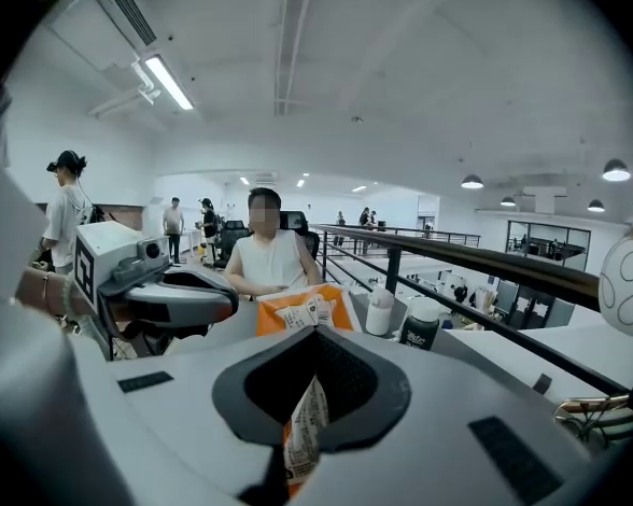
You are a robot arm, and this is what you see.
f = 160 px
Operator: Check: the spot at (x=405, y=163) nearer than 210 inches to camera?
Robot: Yep.
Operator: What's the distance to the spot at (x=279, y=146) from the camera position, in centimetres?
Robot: ~293 centimetres.
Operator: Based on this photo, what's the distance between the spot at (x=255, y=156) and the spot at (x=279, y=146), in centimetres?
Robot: ~52 centimetres.
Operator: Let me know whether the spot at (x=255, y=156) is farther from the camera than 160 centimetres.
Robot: Yep.
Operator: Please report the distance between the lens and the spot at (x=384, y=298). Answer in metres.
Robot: ~0.43 metres.
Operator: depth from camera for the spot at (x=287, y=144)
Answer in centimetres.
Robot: ~294 centimetres.
